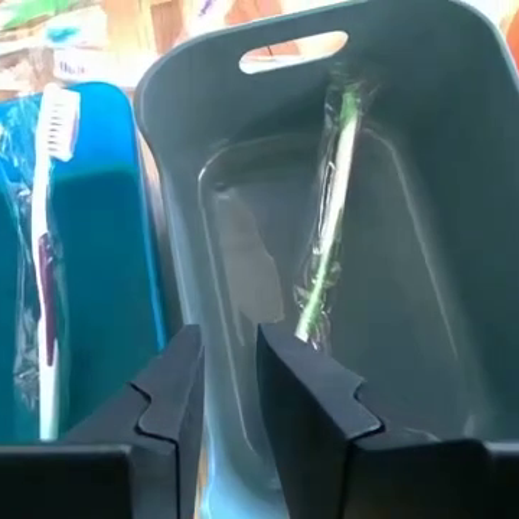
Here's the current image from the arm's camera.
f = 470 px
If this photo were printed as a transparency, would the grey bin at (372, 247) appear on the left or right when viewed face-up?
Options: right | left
right

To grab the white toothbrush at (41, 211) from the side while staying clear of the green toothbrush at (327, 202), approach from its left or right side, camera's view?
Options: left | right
left

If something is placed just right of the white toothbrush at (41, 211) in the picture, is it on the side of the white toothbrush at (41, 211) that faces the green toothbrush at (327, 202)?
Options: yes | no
yes

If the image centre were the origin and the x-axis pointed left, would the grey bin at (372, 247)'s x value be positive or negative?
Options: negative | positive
negative

